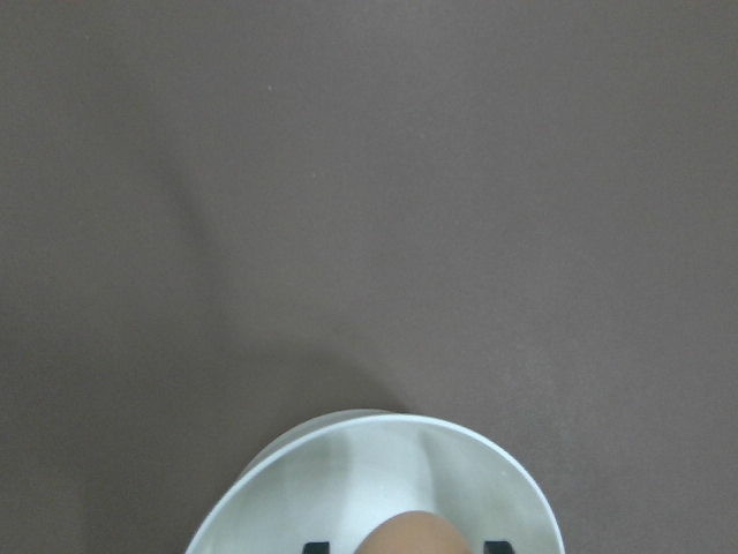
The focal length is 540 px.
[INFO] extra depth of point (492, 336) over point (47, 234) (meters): 0.040
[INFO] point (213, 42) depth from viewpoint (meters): 0.190
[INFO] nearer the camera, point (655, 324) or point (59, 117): point (59, 117)
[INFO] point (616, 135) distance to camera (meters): 0.231
